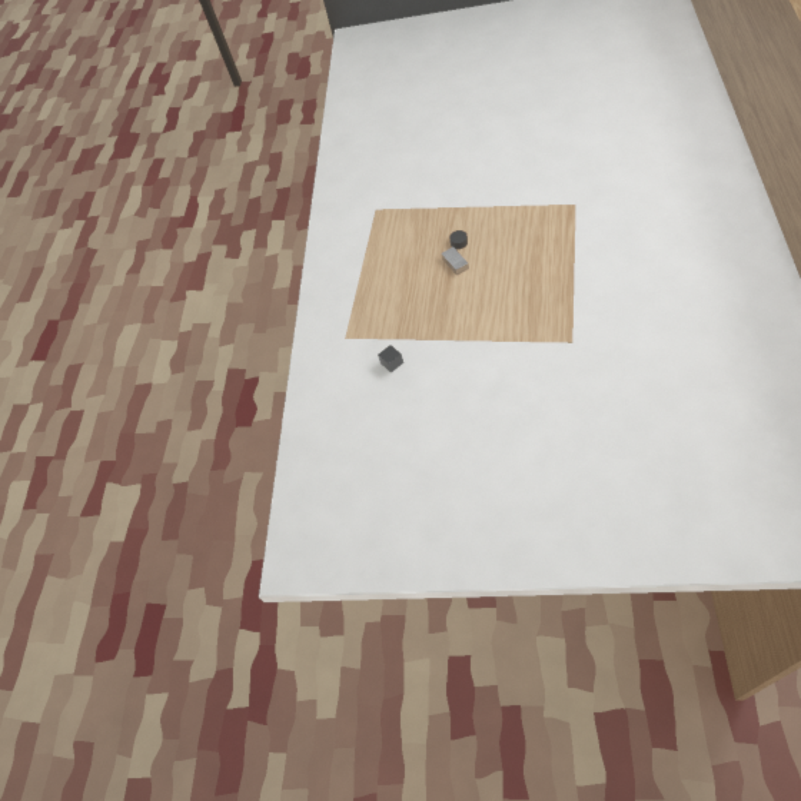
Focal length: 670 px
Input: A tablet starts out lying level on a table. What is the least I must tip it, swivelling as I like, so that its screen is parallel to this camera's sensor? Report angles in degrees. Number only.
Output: 34
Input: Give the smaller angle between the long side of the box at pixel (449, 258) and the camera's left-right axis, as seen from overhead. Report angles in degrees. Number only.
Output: 60
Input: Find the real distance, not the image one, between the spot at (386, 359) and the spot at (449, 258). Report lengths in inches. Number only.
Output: 10
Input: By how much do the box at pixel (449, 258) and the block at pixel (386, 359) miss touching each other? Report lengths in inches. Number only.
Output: 8
